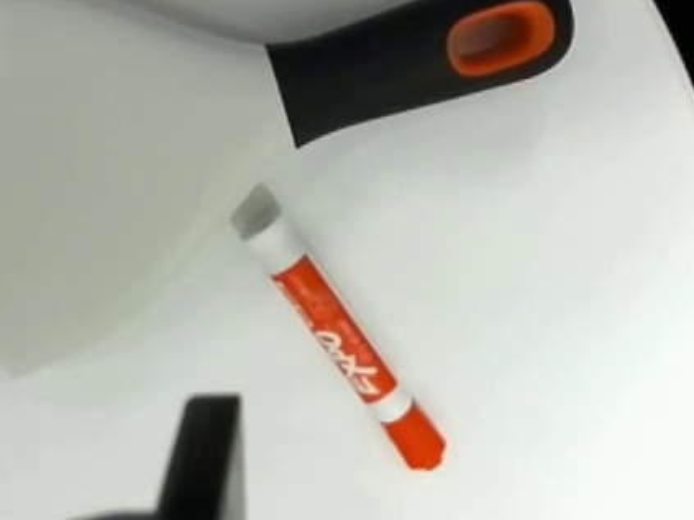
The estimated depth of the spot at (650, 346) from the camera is 476 millimeters.
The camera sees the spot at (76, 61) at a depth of 385 millimeters.
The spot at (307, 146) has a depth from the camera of 432 millimeters.
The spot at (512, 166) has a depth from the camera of 442 millimeters.
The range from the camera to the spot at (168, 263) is 413 millimeters.
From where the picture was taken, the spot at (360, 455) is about 483 millimeters away.
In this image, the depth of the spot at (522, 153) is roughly 440 millimeters.
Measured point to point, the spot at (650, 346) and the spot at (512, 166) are 97 millimeters apart.
